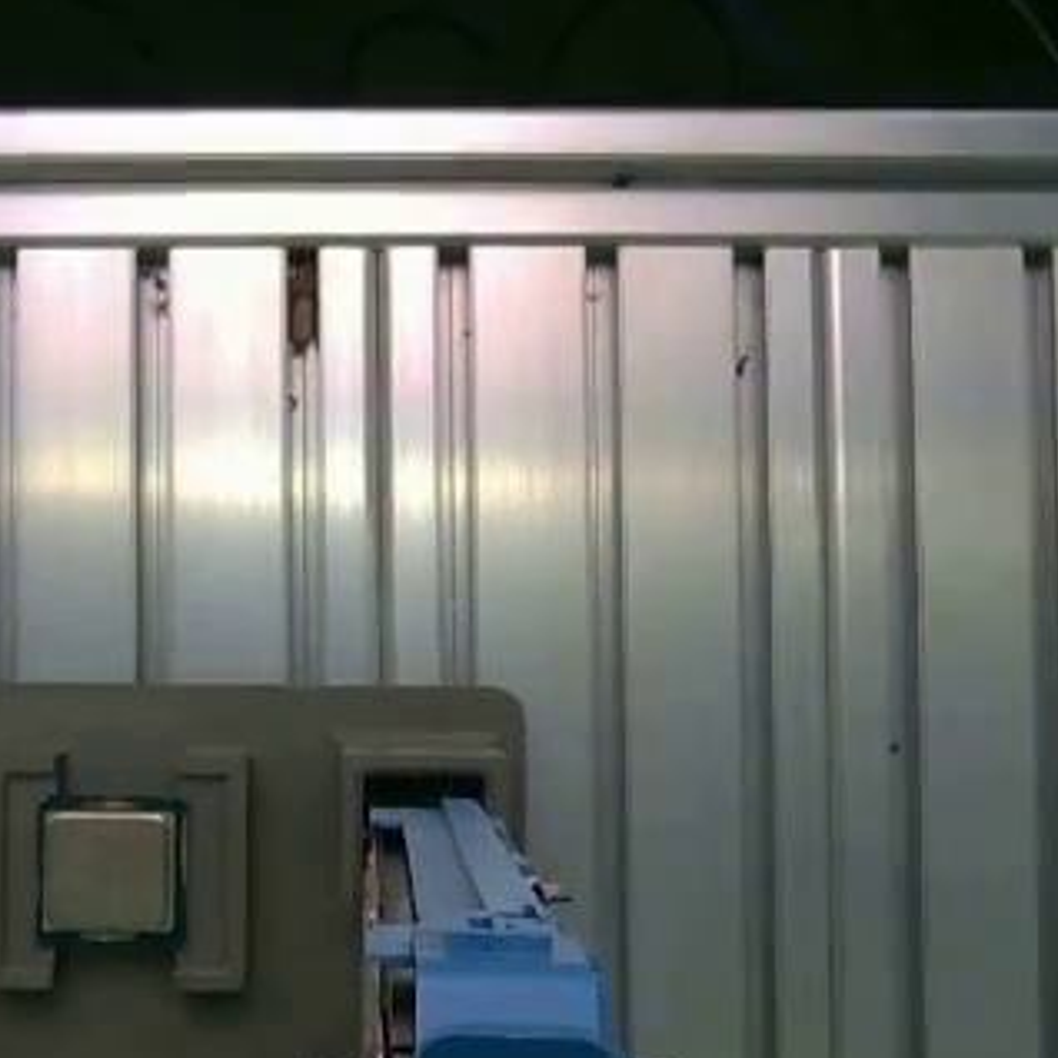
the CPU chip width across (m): 0.034
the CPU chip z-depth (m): 0.326
